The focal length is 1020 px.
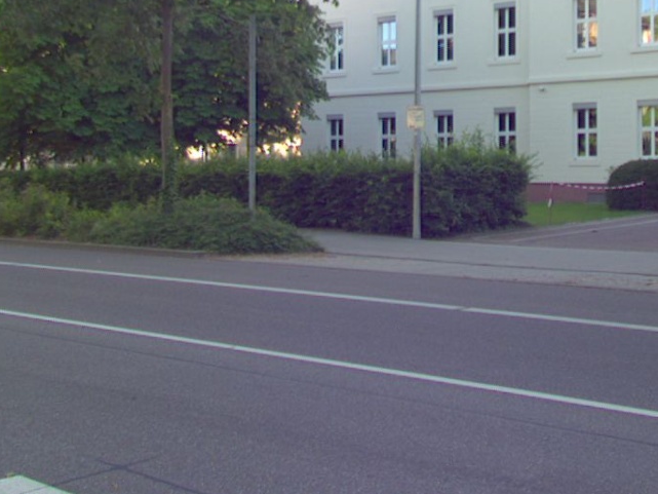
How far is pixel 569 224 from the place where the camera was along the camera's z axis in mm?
26918

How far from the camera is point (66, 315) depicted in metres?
10.7

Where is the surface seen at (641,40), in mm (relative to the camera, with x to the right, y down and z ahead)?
(11079, -7086, 35283)

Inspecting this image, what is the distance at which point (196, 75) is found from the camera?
3335cm

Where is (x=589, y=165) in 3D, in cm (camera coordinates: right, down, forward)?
(952, -287, 3673)

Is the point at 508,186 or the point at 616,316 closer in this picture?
the point at 616,316

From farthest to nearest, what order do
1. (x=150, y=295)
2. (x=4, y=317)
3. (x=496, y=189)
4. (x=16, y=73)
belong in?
(x=16, y=73) → (x=496, y=189) → (x=150, y=295) → (x=4, y=317)

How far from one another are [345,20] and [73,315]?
3600cm

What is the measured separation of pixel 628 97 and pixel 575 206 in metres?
4.63

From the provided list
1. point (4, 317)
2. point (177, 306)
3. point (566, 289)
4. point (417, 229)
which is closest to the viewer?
point (4, 317)

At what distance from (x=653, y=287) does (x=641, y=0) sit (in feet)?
80.5

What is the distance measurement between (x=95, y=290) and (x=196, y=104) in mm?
20770

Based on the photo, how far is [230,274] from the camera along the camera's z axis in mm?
15583

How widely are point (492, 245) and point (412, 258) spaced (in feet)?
11.6

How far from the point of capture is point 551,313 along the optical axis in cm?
1063

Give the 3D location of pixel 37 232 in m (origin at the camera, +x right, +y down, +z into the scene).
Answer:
(-6.33, -0.35, 22.81)

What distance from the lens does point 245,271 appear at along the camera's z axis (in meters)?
16.1

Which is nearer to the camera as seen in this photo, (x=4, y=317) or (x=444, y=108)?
(x=4, y=317)

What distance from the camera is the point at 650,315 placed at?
10556mm

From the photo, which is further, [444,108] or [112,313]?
[444,108]

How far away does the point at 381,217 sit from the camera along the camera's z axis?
23.2 metres

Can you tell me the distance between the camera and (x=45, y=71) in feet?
117

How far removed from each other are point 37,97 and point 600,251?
19.9m
